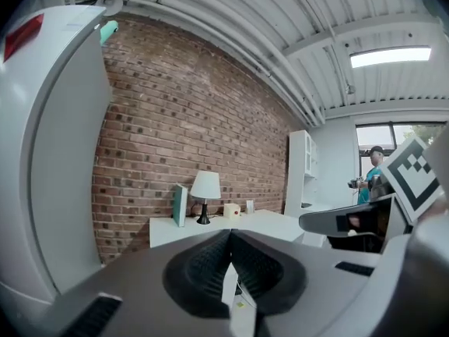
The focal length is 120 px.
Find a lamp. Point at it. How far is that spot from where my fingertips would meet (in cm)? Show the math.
Where the fingertips would meet: at (237, 227), depth ≈ 11.0 cm
Lamp: at (205, 188), depth ≈ 70.7 cm
Forward = object depth - fingertip depth = 70.7 - 11.0 = 59.7 cm
Right of the fingertips ≈ -15.3 cm
Down from the fingertips ≈ 3.6 cm
Straight-line distance = sqrt(forward^2 + right^2 + down^2) = sqrt(59.7^2 + (-15.3)^2 + 3.6^2) = 61.7 cm
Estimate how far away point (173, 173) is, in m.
0.773
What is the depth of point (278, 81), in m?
1.355
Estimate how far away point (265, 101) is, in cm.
140.6
